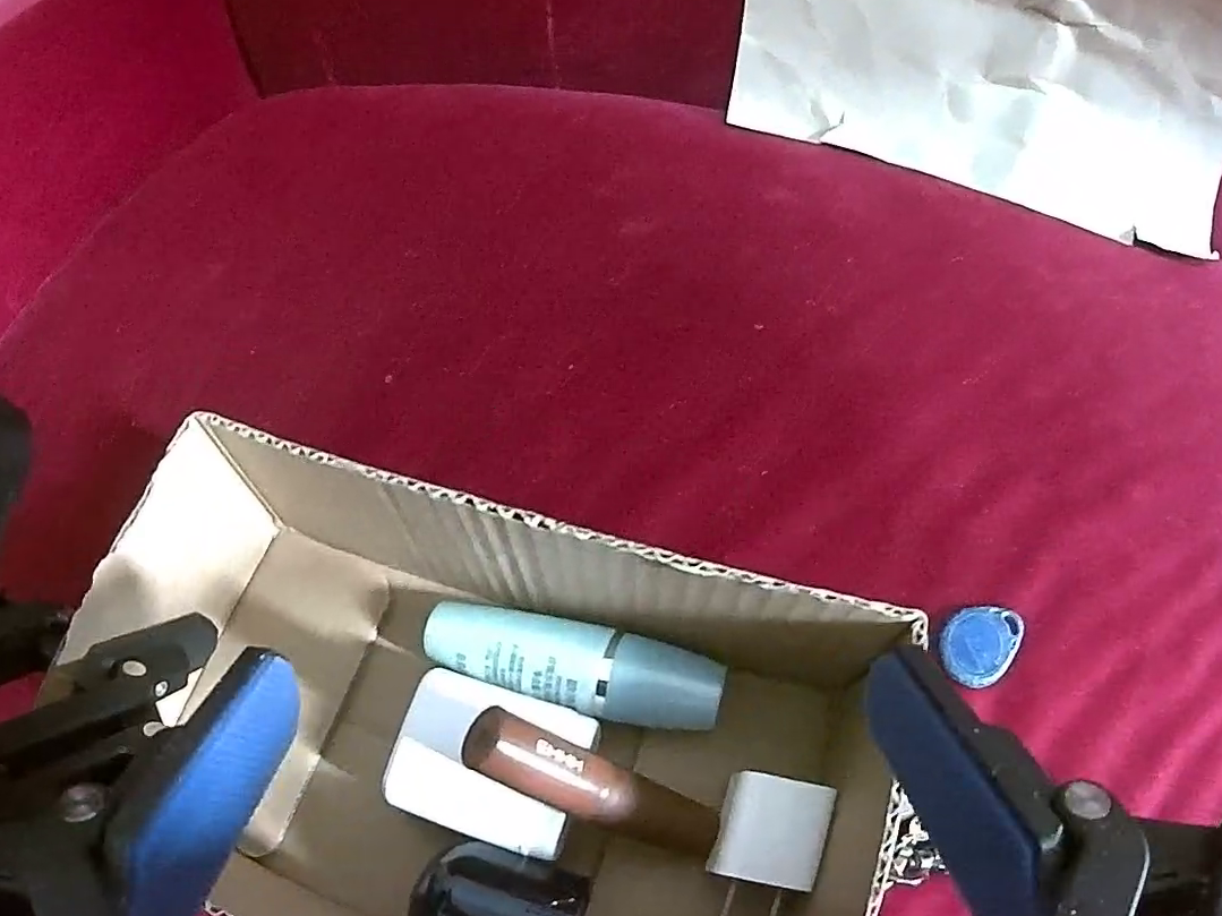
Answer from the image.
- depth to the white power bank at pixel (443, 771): 16.6 centimeters.
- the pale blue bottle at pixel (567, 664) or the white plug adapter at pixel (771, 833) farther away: The pale blue bottle.
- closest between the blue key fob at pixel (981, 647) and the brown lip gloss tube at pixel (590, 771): The brown lip gloss tube.
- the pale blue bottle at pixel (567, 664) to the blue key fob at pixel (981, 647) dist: 13.3 centimeters.
